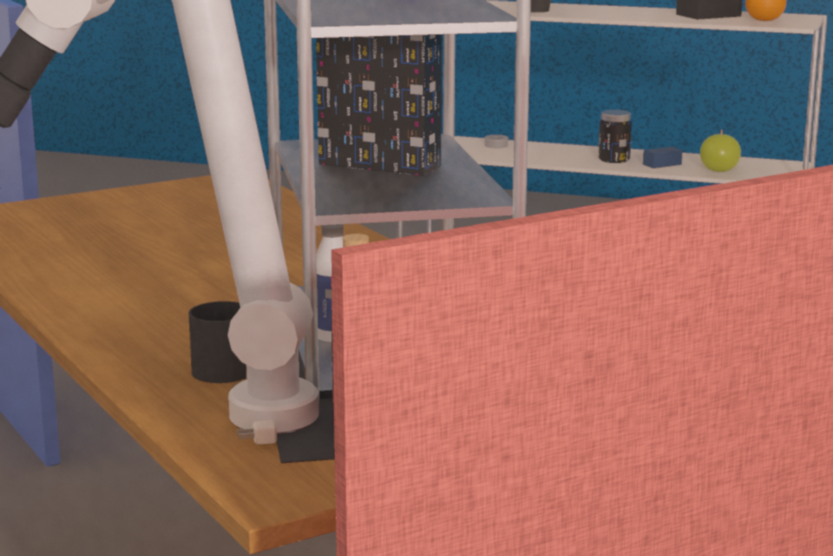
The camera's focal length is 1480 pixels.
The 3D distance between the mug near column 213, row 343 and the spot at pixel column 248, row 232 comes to 0.25 m.
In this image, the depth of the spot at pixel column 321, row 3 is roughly 1.90 m.
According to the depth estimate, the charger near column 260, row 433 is 1.71 m from the camera.
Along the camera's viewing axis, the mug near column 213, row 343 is 1.89 m out.
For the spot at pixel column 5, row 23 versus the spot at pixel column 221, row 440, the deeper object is the spot at pixel column 5, row 23.
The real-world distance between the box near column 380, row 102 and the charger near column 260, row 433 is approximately 0.50 m.
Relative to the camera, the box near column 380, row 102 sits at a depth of 1.96 m.
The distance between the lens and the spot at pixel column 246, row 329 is 1.71 m.
